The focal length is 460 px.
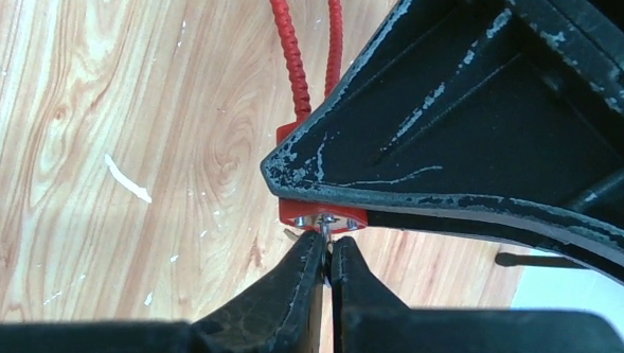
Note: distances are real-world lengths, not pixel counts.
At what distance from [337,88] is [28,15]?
0.142 metres

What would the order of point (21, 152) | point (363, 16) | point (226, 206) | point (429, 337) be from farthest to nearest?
1. point (363, 16)
2. point (226, 206)
3. point (21, 152)
4. point (429, 337)

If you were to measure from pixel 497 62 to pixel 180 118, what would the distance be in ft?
0.591

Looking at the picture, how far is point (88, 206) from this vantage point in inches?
8.87

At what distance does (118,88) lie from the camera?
21.9 centimetres

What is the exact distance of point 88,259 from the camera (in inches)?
9.16

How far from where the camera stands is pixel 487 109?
102 millimetres

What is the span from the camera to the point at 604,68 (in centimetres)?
7.7

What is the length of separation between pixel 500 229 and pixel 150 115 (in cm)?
17.6

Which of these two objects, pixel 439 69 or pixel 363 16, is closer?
pixel 439 69

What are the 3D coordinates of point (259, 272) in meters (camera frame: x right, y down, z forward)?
(-0.035, 0.065, 0.309)

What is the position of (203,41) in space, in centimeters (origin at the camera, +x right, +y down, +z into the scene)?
(-5.5, -6.9, 23.9)

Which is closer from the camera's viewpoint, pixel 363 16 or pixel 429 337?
pixel 429 337

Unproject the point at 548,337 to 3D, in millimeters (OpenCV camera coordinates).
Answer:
(17, 12, 32)

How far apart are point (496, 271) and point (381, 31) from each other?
54.4cm

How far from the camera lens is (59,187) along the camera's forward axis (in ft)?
0.705

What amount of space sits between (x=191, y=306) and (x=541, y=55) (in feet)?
0.814

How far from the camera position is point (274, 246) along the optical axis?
31.2 centimetres

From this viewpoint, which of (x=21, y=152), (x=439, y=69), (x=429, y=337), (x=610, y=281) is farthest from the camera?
(x=610, y=281)

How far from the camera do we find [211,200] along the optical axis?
0.882 ft

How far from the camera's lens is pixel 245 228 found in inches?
11.45

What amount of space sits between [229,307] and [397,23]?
2.99 inches

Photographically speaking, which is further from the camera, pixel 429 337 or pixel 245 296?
pixel 245 296
